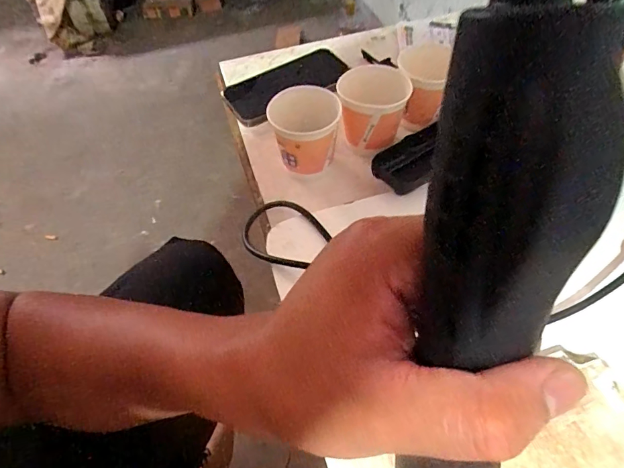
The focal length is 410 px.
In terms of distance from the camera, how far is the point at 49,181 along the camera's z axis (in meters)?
1.44

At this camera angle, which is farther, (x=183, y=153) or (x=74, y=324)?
(x=183, y=153)

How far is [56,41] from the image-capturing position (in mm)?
1726

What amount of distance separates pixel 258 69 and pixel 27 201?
1.21 m

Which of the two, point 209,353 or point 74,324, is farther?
point 74,324

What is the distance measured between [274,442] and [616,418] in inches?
29.44

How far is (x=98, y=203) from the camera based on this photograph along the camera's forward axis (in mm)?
1308

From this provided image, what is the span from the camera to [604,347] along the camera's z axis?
30.9cm

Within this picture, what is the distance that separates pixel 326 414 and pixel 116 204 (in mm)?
1329

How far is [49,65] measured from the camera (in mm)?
1683

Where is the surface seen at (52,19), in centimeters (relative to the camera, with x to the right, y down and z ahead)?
(-101.5, -84.2, 160.8)

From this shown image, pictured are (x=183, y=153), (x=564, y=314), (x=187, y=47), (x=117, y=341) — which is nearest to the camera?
(x=117, y=341)

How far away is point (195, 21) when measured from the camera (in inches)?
80.90

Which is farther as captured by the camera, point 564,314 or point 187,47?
point 187,47

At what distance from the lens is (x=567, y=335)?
0.31 m

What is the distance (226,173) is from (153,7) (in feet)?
3.67

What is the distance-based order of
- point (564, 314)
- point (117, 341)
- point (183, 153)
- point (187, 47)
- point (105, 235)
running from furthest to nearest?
point (187, 47) > point (183, 153) > point (105, 235) > point (564, 314) > point (117, 341)

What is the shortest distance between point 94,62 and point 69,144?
1.389 ft

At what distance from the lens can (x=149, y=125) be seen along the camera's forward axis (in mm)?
1530

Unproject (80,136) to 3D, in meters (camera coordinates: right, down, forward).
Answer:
(-0.839, -0.354, 1.488)

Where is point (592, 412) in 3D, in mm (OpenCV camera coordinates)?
(188, 120, 275)

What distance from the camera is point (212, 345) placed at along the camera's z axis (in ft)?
0.63

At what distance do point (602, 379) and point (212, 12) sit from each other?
226.6cm
